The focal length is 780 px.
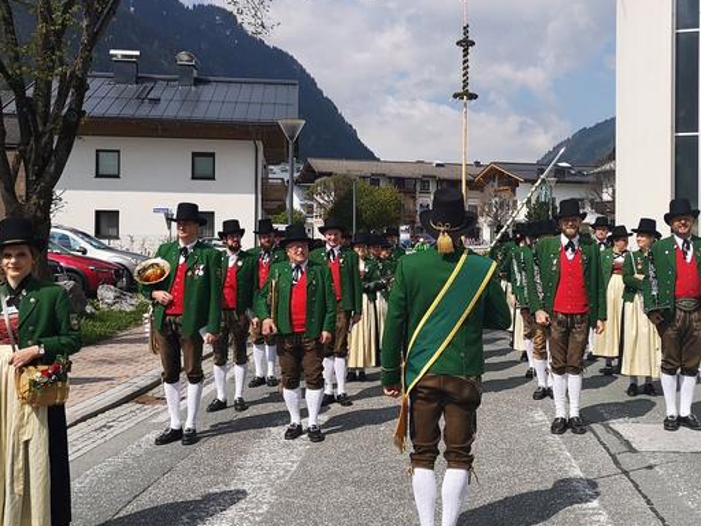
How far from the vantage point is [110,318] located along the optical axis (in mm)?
16579

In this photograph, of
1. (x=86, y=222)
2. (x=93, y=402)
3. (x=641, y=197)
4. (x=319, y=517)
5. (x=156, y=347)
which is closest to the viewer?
(x=319, y=517)

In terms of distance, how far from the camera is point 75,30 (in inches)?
502

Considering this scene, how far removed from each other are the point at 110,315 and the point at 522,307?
401 inches

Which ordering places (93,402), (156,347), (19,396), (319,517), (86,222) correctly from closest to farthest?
(19,396)
(319,517)
(156,347)
(93,402)
(86,222)

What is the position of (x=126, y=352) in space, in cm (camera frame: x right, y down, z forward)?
(-370, 148, 1286)

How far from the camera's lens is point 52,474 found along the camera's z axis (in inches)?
167

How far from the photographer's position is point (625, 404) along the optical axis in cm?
853

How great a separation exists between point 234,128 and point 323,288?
30.5 metres

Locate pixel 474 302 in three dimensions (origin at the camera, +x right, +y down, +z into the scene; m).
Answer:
(0.70, 0.22, 4.40)

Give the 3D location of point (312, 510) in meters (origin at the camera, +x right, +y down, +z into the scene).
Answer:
(-0.25, 1.61, 5.04)

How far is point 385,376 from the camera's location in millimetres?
4492

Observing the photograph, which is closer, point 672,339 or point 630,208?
point 672,339

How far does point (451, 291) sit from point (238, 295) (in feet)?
17.8

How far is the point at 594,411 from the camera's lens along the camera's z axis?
8.16 m

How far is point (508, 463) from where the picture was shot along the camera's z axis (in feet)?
20.1

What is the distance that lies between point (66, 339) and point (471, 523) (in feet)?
8.67

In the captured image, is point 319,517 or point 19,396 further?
point 319,517

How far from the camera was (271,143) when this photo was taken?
39355mm

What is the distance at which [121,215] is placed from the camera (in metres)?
37.6

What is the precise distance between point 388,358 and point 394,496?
1.31 meters

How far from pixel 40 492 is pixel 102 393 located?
532 centimetres

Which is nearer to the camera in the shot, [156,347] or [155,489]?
[155,489]
